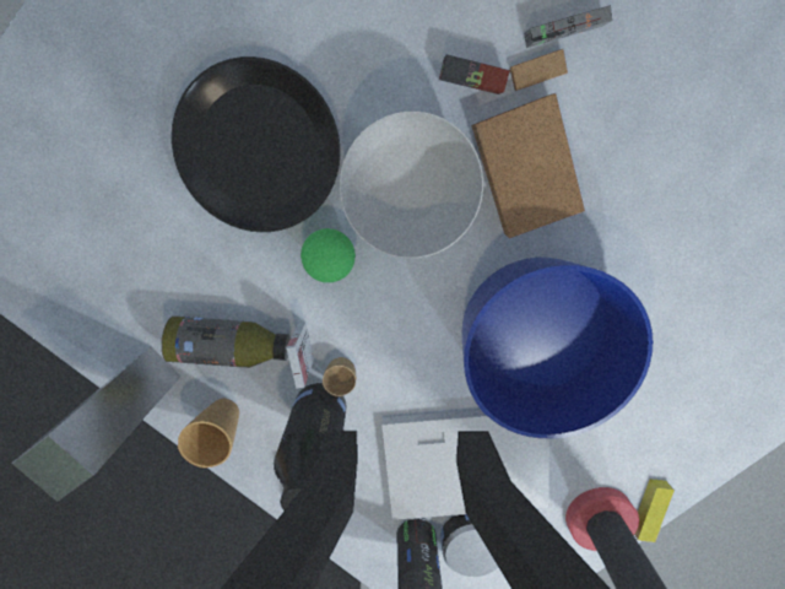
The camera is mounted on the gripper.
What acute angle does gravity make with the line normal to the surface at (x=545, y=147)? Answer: 0°.
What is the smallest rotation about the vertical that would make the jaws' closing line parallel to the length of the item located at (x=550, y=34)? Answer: 15°.
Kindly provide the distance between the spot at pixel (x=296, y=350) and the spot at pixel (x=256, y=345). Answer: 53 mm.
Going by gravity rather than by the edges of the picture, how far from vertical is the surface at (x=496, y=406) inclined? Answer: 7°.
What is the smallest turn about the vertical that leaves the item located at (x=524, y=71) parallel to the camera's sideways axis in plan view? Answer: 18°.
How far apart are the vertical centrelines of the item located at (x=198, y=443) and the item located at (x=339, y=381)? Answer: 154 mm.
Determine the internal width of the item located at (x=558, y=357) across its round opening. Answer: 181 mm.
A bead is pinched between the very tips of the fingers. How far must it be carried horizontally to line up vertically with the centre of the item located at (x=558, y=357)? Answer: 207 mm.
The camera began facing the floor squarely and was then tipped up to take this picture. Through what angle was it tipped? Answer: 18°.
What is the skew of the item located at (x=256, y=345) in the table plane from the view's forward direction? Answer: 83°.
